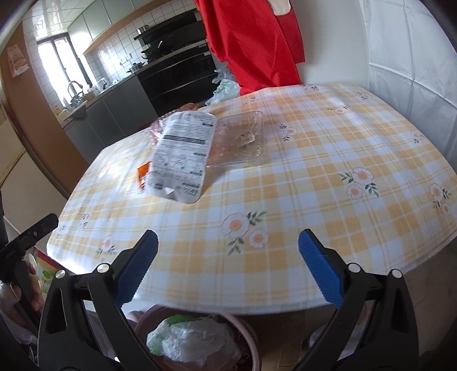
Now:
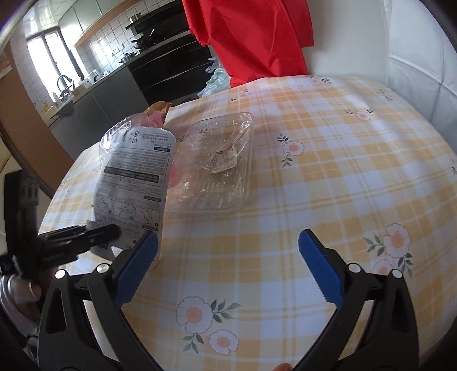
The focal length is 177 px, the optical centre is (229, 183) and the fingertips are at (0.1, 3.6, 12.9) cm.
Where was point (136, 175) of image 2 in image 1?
[189, 139]
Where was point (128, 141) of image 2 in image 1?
[183, 119]
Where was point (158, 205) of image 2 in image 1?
[203, 158]
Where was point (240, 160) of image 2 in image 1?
[257, 137]
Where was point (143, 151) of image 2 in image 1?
[195, 125]
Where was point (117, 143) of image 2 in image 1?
[175, 120]
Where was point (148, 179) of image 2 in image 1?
[197, 142]
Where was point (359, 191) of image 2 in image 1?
[333, 151]
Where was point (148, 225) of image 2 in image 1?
[195, 172]
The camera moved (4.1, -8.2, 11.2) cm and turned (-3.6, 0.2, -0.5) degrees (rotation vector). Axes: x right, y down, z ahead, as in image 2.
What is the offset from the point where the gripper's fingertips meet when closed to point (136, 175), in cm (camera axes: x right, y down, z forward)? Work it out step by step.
In image 1: (189, 139)
Lens distortion: too large to triangulate
Depth by eye ≈ 18.0 cm
Right of the camera ≈ -10.4 cm
Down from the camera ≈ -0.9 cm
Offset = (right, down, depth) - fingertips = (-10.4, -0.9, 18.0) - (0.1, 3.6, 12.9) = (-10.5, -4.5, 5.1) cm
Would closing now pinch that exact spot? no
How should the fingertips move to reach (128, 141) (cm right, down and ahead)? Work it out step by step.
In image 1: (183, 119)
Lens distortion: too large to triangulate
Depth by eye ≈ 18.4 cm
Right of the camera ≈ -12.2 cm
Down from the camera ≈ -5.1 cm
Offset = (right, down, depth) - fingertips = (-12.2, -5.1, 18.4) - (0.1, 3.6, 12.9) = (-12.3, -8.7, 5.5) cm
Would closing now pinch that exact spot? no
